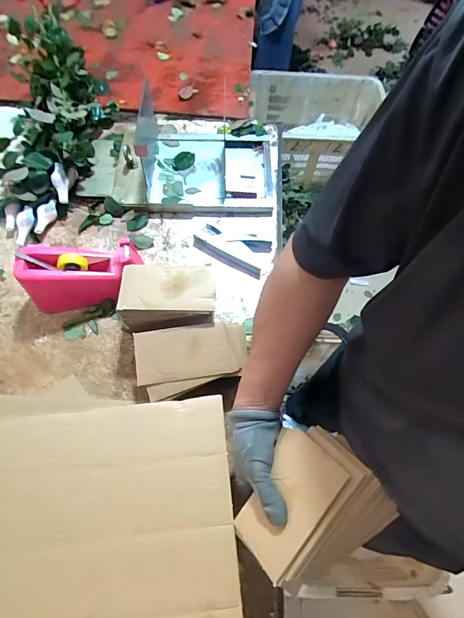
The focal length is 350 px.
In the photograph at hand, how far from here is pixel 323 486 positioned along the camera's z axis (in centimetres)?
38.3

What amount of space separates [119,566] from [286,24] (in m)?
2.178

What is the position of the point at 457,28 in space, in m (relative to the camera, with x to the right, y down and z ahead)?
(0.116, -0.145, 0.180)

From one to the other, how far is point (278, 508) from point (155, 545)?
0.508 ft

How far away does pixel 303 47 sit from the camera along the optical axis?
2.267m

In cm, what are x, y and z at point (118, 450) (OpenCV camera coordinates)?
(-14.8, 18.5, 46.4)

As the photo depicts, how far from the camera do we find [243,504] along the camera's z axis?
0.438 metres

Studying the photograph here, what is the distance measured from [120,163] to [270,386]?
61.2 cm

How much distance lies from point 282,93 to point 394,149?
2095 mm

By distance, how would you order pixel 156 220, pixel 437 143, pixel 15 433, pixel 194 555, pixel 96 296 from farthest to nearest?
pixel 156 220, pixel 96 296, pixel 15 433, pixel 194 555, pixel 437 143

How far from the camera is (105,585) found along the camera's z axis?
0.402 metres

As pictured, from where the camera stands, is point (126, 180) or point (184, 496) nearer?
point (184, 496)

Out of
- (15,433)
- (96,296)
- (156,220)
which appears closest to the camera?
(15,433)

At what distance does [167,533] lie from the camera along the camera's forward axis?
42.2 cm

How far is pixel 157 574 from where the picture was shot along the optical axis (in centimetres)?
40.7

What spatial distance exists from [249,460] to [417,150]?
1.167 feet

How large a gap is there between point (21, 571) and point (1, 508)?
0.249ft

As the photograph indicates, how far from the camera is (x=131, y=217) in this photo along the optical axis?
2.440 ft

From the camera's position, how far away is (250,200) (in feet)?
2.522

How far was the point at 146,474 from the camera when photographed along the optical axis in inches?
17.79

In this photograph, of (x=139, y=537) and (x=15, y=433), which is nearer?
(x=139, y=537)

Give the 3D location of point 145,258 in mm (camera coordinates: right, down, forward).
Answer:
(-174, -102, 708)
